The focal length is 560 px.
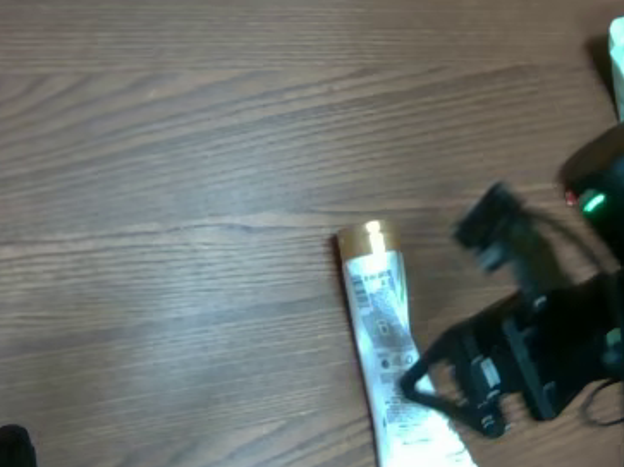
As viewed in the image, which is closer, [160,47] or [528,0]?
[160,47]

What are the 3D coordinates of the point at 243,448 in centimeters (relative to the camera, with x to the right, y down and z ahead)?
(-5.2, 16.3, 41.5)

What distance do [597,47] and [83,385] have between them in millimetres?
581

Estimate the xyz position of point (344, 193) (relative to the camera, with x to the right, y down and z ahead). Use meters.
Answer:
(0.028, -0.033, 0.474)

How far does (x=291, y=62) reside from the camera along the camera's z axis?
480 millimetres

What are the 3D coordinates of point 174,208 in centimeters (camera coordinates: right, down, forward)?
(-10.5, -1.9, 43.1)

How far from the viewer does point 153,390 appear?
405 millimetres

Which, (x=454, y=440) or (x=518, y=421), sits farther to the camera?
(x=518, y=421)

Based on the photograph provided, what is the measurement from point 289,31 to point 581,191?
30.6 cm

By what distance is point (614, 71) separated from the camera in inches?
22.12

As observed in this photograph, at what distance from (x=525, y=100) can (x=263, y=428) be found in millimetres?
390

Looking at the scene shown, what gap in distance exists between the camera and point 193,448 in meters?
0.405

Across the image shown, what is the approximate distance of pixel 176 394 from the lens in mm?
408

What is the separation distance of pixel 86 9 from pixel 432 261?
0.345 m

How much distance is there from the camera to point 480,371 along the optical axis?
0.309 m

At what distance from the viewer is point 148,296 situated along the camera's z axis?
1.361 feet

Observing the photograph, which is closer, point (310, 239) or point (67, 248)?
point (67, 248)

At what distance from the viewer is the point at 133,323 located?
40.9 centimetres

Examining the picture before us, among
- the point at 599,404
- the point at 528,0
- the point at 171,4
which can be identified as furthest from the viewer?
the point at 528,0

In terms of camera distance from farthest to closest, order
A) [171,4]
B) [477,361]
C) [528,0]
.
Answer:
[528,0] > [171,4] > [477,361]

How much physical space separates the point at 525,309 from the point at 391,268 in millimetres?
147

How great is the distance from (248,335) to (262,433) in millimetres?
75

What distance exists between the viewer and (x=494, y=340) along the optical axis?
0.999ft
